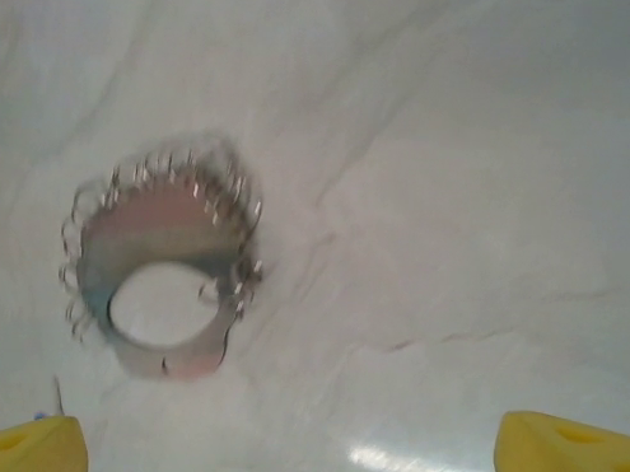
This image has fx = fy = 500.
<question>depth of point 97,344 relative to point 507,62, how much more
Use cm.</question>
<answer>The front-to-back separation from point 507,62 back to point 97,344 is 17 cm.</answer>
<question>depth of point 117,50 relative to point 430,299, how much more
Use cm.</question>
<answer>The front-to-back separation from point 430,299 back to point 117,50 is 12 cm.</answer>
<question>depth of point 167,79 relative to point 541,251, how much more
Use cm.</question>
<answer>The front-to-back separation from point 541,251 back to point 167,79 is 12 cm.</answer>
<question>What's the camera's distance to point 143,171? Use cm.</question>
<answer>In this image, the depth of point 143,171 is roughly 30 cm.</answer>
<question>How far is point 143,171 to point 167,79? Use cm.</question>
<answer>Going straight from point 143,171 to point 167,79 covers 6 cm.</answer>
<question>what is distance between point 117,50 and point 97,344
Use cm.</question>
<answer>distance from point 117,50 to point 97,344 is roughly 20 cm</answer>
